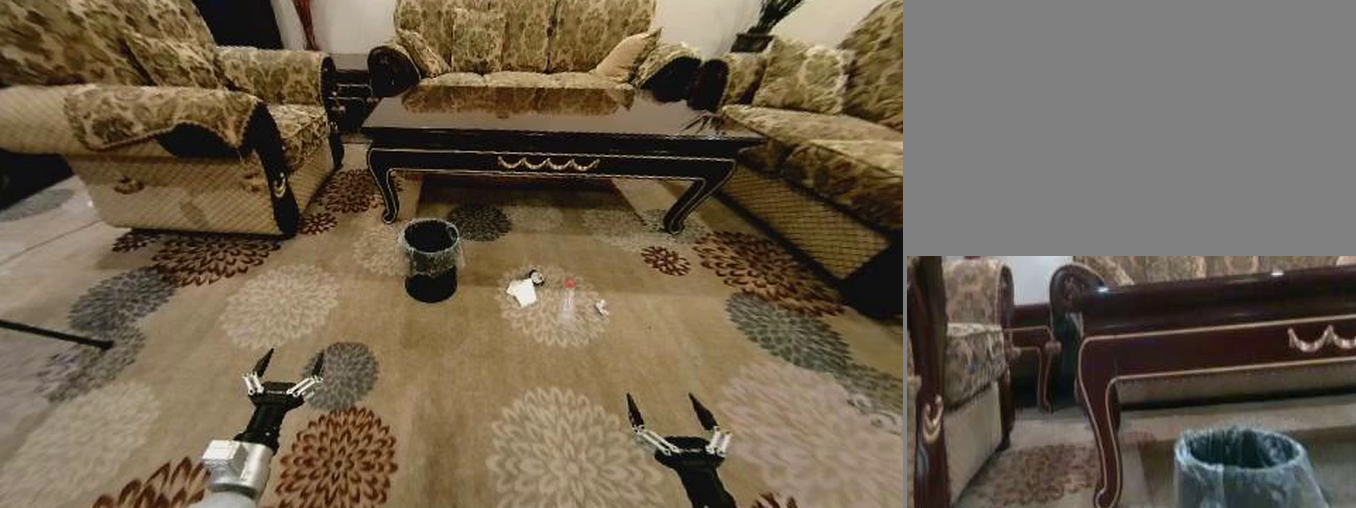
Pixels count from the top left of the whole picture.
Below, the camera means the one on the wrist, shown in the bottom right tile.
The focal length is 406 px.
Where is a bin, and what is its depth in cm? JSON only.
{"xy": [1241, 493], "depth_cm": 64.1}
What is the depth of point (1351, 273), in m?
1.081
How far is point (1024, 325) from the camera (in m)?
2.380
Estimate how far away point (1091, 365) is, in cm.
117.9
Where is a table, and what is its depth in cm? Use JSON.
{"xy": [1272, 329], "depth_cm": 114.1}
